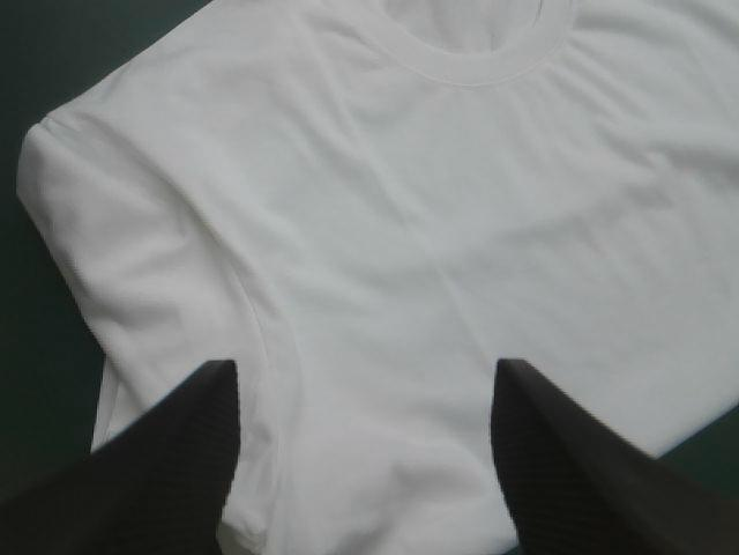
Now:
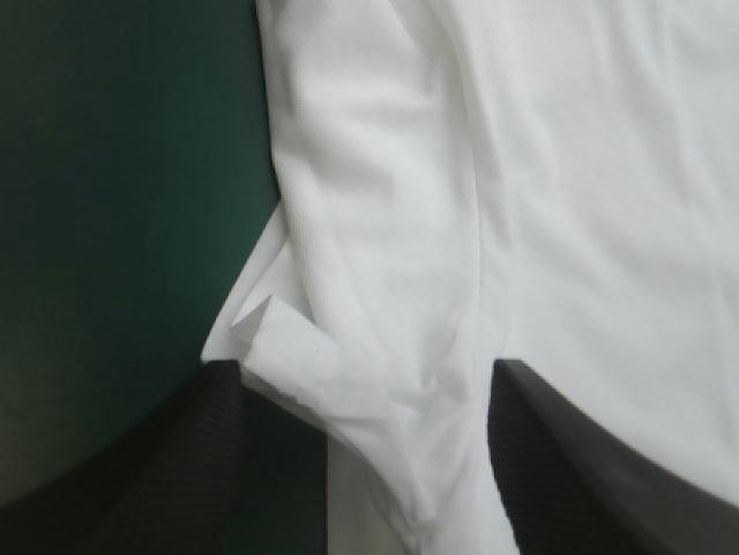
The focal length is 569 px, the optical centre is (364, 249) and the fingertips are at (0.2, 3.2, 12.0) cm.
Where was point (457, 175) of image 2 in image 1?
[226, 281]
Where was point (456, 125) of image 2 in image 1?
[212, 247]
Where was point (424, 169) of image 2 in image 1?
[199, 288]
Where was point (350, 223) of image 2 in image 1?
[158, 351]
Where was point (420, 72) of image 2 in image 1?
[172, 222]
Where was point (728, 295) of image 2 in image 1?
[455, 277]
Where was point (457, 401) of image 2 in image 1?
[267, 442]
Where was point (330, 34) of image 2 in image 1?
[89, 229]
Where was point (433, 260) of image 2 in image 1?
[228, 350]
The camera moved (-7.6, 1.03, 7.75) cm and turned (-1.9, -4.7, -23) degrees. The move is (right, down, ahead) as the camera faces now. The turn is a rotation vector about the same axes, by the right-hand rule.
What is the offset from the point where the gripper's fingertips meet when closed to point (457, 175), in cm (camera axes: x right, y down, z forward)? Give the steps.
In image 1: (226, 281)
Lens distortion: small
Without the rotation = (226, 281) rotated by (1.9, 4.7, 23) degrees = (276, 216)
Disparity in x = 276 - 457 = -181 px
Pixels from centre = 276 - 364 = -88 px
Depth = (focal length · move right - pixels from centre · move ahead) / disparity = (569 · (-7.6) - (-88) · 7.75) / (-181) = (-4324.4 - (-682)) / (-181) = -3642.4 / (-181) = 20.1 cm
Right of the camera = (x - centre x) · depth / focal length = (457 - 364) · 20.1 / 569 = 3.3 cm
Down from the camera = (y - centre y) · depth / focal length = (175 - 249) · 20.1 / 569 = -2.6 cm
From the fingertips = (right, down, depth) - fingertips = (3.3, -2.6, 20.1) - (0.2, 3.2, 12.0) = (3.1, -5.8, 8.1) cm
If I closed now, would that point be between the fingertips? no
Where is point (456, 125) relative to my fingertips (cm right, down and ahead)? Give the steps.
In image 1: (212, 247)
Lens distortion: small
Without the rotation = (212, 247) rotated by (1.9, 4.7, 23) degrees = (276, 180)
Disparity in x = 276 - 456 = -180 px
Pixels from centre = 276 - 364 = -88 px
Depth = (focal length · move right - pixels from centre · move ahead) / disparity = (569 · (-7.6) - (-88) · 7.75) / (-180) = (-4324.4 - (-682)) / (-180) = -3642.4 / (-180) = 20.2 cm
Right of the camera = (x - centre x) · depth / focal length = (456 - 364) · 20.2 / 569 = 3.3 cm
Down from the camera = (y - centre y) · depth / focal length = (125 - 249) · 20.2 / 569 = -4.4 cm
From the fingertips = (right, down, depth) - fingertips = (3.3, -4.4, 20.2) - (0.2, 3.2, 12.0) = (3.1, -7.6, 8.2) cm
If I closed now, would that point be between the fingertips? no
